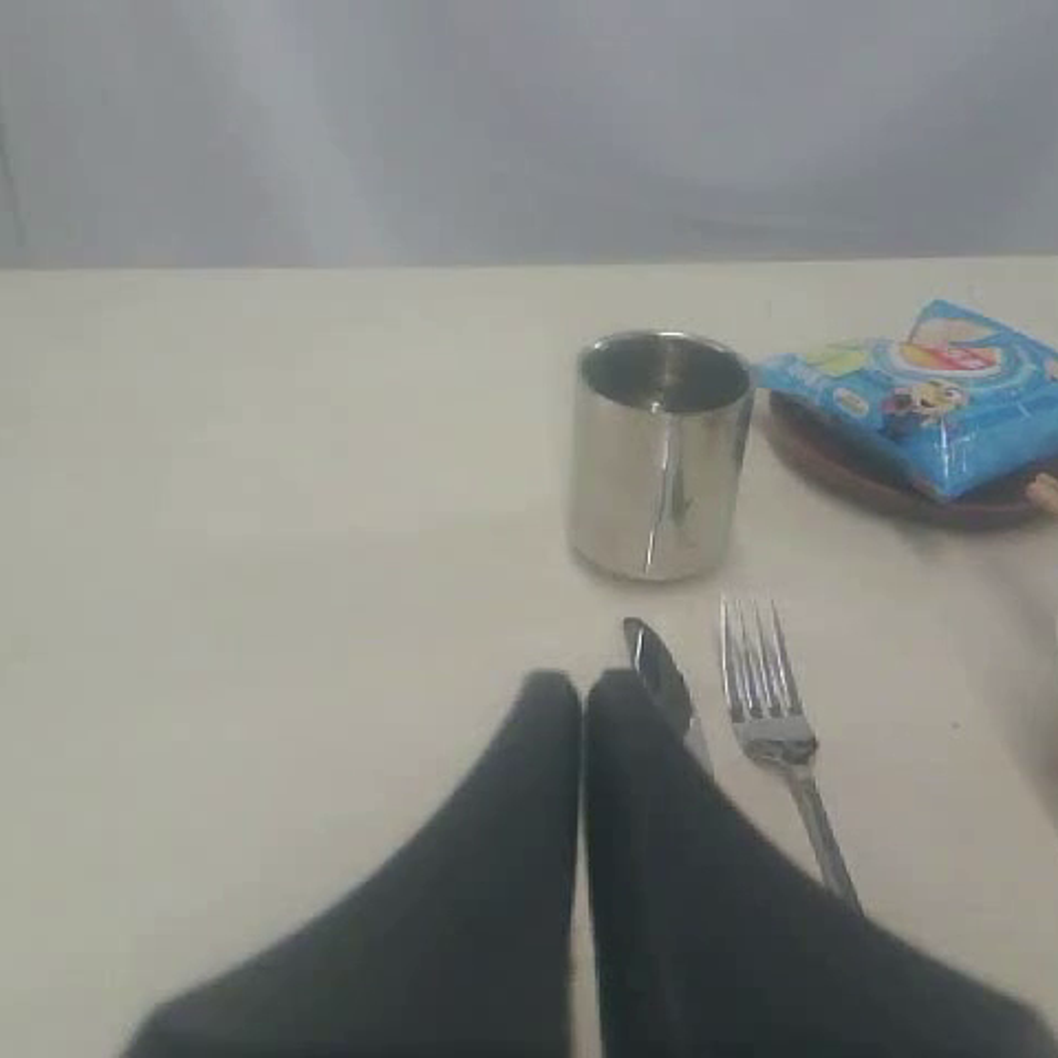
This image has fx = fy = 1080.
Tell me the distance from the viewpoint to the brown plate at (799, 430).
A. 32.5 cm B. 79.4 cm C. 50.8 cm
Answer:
C.
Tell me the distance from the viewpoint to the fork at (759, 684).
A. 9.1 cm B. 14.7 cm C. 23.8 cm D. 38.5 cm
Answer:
D.
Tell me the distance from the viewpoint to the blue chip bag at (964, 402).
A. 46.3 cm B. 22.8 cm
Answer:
A.
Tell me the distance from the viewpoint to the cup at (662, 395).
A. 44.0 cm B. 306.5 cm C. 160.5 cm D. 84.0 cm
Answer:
A.
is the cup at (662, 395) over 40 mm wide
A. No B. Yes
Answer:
B.
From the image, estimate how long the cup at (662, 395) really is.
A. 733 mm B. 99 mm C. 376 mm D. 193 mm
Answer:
B.
